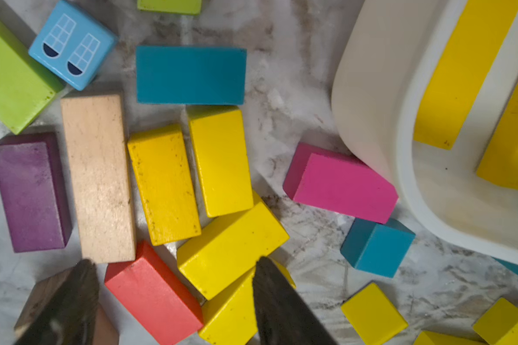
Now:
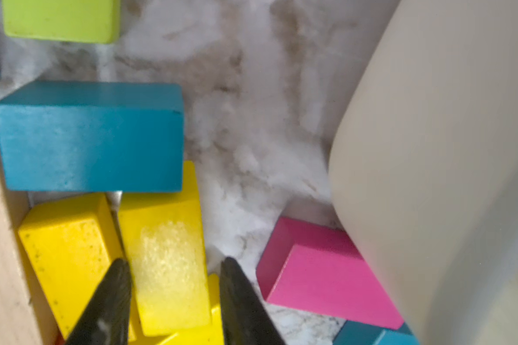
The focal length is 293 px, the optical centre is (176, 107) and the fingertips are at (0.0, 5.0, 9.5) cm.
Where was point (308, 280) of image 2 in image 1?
[322, 185]
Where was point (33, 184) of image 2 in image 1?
[152, 99]
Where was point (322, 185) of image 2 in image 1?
[327, 118]
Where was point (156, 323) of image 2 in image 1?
[217, 205]
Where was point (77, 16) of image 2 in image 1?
out of view
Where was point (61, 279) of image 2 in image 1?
[153, 181]
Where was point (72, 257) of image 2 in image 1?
[162, 163]
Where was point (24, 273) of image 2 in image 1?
[128, 178]
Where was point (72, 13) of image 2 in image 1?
out of view
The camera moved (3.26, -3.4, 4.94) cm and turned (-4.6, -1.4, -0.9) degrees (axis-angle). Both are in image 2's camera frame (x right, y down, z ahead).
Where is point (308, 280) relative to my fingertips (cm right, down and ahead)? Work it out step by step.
Match in image 1: (322, 185)
Lens distortion: small
Without the rotation = (322, 185) rotated by (4.6, 1.4, 0.9) degrees = (327, 163)
Shift in y = 163 - 280 = -117 px
Pixels from centre = 163 - 107 = 56 px
Depth = (focal length * move down - pixels from centre * move ahead) / shift = (293 * (-3.4) - 56 * 4.94) / (-117) = (-996.2 - 276.64) / (-117) = -1272.84 / (-117) = 10.9 cm
Right of the camera ≈ 4.9 cm
Down from the camera ≈ 6.0 cm
Offset = (right, down, depth) - fingertips = (4.9, 6.0, 10.9) - (0.0, 5.0, 9.5) = (4.9, 1.0, 1.4) cm
Between the fingers? maybe
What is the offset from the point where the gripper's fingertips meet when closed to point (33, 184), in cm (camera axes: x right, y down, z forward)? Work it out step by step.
Match in image 1: (152, 99)
Lens distortion: small
Without the rotation = (152, 99) rotated by (4.6, 1.4, 0.9) degrees = (159, 75)
Shift in x = 159 - 33 = 126 px
Pixels from centre = 159 - 176 = -17 px
Depth = (focal length * move right - pixels from centre * move ahead) / shift = (293 * 3.26 - (-17) * 4.94) / 126 = (955.18 - (-83.98)) / 126 = 1039.16 / 126 = 8.2 cm
Right of the camera ≈ -4.0 cm
Down from the camera ≈ 2.0 cm
Offset = (right, down, depth) - fingertips = (-4.0, 2.0, 8.2) - (0.0, 5.0, 9.5) = (-4.0, -3.0, -1.3) cm
Between the fingers? no
